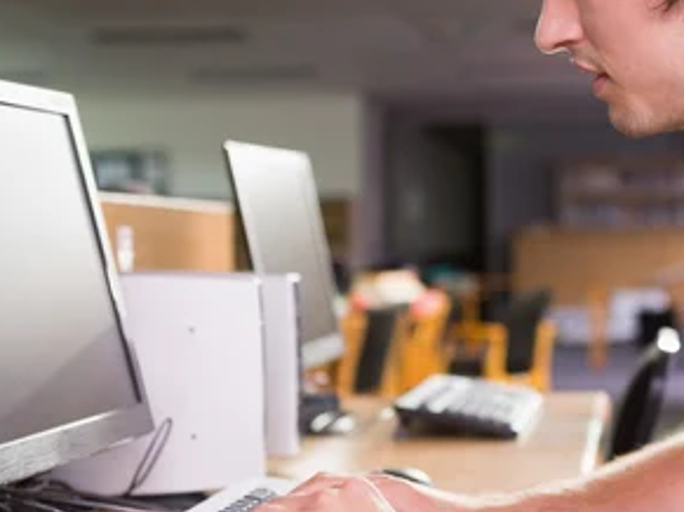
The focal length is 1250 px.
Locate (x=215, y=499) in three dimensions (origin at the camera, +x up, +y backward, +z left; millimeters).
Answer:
(-241, -1255, 125)

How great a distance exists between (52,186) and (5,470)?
34cm

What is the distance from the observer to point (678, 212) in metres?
14.5

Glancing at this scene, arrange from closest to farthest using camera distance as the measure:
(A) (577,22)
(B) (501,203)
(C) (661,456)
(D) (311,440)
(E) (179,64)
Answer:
(A) (577,22) < (C) (661,456) < (D) (311,440) < (E) (179,64) < (B) (501,203)

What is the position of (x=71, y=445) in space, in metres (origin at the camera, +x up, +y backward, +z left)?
(-0.18, -1.21, 0.25)

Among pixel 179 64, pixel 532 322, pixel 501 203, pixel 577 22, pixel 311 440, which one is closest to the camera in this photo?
pixel 577 22

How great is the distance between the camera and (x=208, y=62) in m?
10.7

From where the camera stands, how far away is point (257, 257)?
2042 mm

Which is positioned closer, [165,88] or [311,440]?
[311,440]

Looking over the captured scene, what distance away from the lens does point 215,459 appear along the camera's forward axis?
61.8 inches

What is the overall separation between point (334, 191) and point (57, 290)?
11638mm

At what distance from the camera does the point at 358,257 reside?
1281cm

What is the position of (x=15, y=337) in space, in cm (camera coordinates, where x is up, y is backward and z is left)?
(-7, -117, 29)

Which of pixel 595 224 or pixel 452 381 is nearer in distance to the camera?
pixel 452 381

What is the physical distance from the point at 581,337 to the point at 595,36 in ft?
42.1

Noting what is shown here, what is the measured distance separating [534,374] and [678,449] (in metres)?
5.09

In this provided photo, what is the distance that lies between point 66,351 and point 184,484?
1.17ft

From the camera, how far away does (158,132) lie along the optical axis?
524 inches

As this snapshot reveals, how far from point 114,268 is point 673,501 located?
663 millimetres

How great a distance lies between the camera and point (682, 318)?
40.4ft

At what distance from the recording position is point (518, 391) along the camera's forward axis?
7.91 feet

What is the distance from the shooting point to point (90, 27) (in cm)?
902
